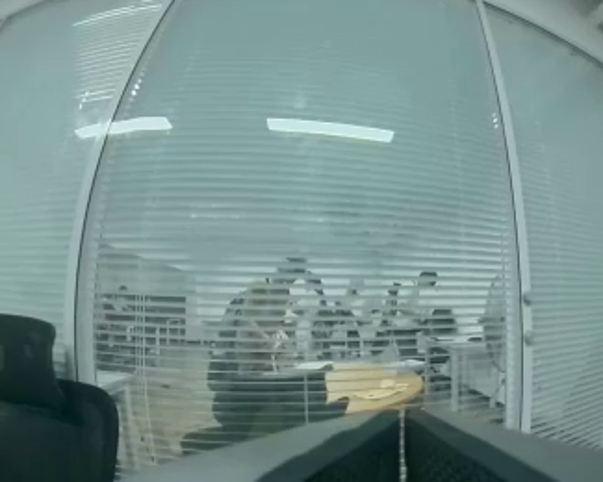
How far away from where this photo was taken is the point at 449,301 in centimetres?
56.2

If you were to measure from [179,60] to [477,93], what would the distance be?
0.850 metres

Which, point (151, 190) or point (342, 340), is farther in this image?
point (151, 190)

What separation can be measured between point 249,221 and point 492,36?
1024 millimetres

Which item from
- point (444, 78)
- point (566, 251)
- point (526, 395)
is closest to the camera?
point (526, 395)

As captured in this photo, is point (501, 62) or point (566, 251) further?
point (501, 62)

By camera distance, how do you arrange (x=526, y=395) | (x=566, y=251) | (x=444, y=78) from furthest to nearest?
(x=444, y=78), (x=566, y=251), (x=526, y=395)

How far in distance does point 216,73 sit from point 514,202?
862 mm

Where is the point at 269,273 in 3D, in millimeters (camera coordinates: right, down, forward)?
(-68, 68, 612)

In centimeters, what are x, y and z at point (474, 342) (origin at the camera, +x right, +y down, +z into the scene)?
(39.0, 23.7, 53.6)

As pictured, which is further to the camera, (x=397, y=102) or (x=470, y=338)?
(x=397, y=102)

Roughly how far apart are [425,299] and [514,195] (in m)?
0.387

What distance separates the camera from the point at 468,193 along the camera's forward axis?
0.612 m

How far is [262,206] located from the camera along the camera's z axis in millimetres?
640

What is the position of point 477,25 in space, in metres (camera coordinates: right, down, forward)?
(0.554, -0.814, 0.755)

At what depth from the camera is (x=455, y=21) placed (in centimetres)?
75.8

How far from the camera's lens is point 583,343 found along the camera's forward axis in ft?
1.606

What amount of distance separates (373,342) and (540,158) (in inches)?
28.73

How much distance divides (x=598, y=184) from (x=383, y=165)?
0.778 meters

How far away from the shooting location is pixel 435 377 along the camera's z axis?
1.744ft

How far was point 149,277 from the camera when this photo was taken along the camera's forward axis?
2.052 ft

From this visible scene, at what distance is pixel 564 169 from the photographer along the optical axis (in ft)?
2.004

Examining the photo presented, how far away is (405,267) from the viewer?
58.7 centimetres
